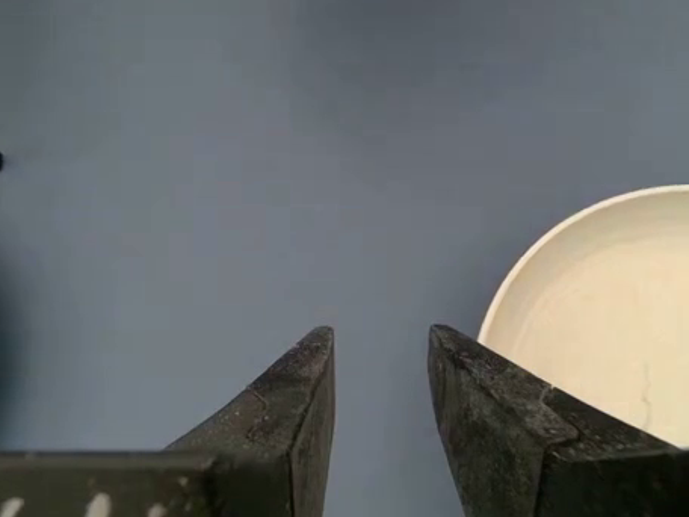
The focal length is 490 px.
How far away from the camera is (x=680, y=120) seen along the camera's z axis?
0.25m

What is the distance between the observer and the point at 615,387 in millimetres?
202

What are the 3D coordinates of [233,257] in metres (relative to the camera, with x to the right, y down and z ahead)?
(-0.056, 0.000, 0.248)

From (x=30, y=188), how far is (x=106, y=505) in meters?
0.30

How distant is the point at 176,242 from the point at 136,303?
36 mm

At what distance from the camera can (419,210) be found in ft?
0.81

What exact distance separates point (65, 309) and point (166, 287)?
5.5cm

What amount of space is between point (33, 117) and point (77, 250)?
0.331 ft

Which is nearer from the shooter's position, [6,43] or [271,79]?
[271,79]

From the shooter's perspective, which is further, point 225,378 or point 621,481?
point 225,378

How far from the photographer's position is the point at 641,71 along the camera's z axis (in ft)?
0.85

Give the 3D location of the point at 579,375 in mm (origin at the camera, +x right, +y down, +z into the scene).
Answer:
(99, 50, 205)

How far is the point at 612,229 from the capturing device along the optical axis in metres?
0.22

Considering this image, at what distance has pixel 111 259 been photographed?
25.6 cm

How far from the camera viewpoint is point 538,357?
0.686ft

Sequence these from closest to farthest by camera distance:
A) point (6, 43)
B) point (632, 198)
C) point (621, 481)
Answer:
point (621, 481)
point (632, 198)
point (6, 43)

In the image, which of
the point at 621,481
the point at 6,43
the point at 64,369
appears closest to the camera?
the point at 621,481

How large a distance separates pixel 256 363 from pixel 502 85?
0.20 m

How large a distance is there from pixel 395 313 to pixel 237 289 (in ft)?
0.26

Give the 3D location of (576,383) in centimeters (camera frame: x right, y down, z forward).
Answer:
(9.8, 5.3, 20.4)

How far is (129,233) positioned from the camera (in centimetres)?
26.0

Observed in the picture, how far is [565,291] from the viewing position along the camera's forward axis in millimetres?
218

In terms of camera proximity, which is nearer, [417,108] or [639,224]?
[639,224]
